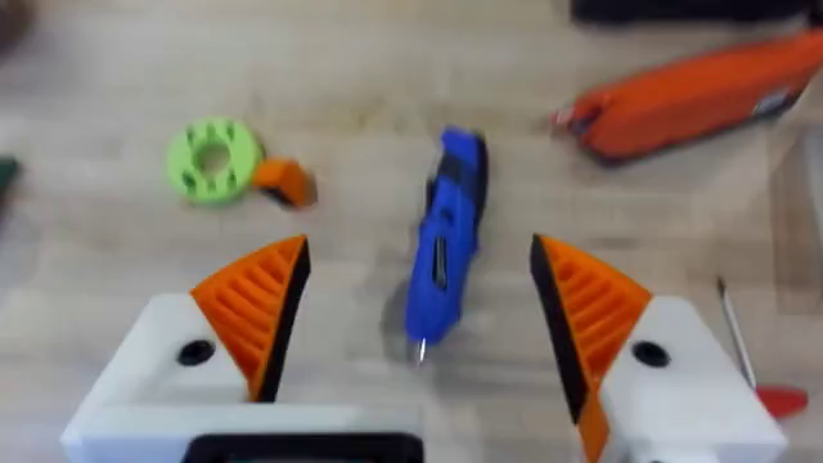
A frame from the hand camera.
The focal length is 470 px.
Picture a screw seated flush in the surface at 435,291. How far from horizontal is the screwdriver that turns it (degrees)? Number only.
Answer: 87
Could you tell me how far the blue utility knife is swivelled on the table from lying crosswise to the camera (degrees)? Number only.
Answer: 80
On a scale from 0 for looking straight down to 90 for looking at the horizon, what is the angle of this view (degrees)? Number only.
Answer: 12
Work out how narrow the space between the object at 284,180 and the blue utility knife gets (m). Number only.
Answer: 0.110
